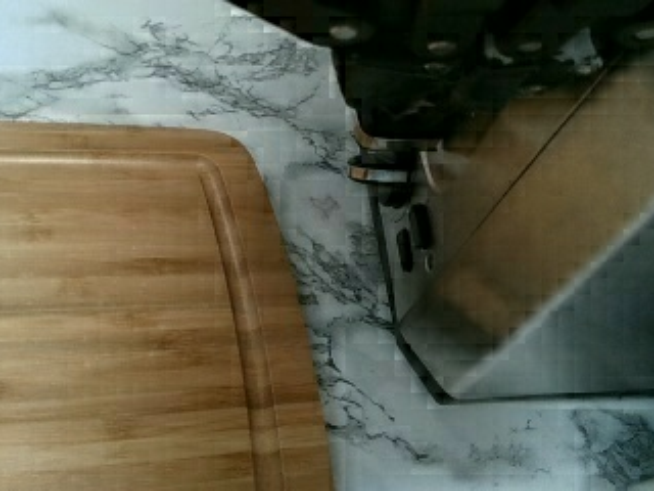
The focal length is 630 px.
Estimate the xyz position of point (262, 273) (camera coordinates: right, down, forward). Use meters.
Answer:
(-0.025, 0.011, 0.241)

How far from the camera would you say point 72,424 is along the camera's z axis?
7.79 inches

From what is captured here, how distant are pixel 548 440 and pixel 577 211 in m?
0.136

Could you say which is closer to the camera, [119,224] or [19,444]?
[19,444]

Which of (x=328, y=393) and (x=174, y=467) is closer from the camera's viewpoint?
(x=174, y=467)

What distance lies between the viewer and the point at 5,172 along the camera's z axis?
0.782 feet

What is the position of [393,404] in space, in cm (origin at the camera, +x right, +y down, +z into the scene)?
(2.6, 6.1, 24.6)

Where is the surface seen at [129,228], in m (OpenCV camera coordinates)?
(-0.075, -0.007, 0.238)

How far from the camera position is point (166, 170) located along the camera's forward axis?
25.7cm

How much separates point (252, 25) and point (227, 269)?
165mm

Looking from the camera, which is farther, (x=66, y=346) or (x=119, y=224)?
(x=119, y=224)

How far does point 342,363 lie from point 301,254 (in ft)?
0.166

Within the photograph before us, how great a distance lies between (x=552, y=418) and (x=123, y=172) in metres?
0.198

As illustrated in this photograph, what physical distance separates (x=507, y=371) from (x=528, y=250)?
0.187ft

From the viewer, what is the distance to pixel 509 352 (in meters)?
0.193

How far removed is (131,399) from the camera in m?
0.206

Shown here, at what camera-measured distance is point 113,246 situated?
0.233 meters

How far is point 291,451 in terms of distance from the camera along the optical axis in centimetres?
21.0

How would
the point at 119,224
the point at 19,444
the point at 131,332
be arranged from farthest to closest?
the point at 119,224 → the point at 131,332 → the point at 19,444

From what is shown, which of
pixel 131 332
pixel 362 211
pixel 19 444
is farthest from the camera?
pixel 362 211

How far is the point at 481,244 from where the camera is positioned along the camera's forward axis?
0.583 ft

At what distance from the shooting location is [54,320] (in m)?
0.213

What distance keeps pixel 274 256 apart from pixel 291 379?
0.162ft
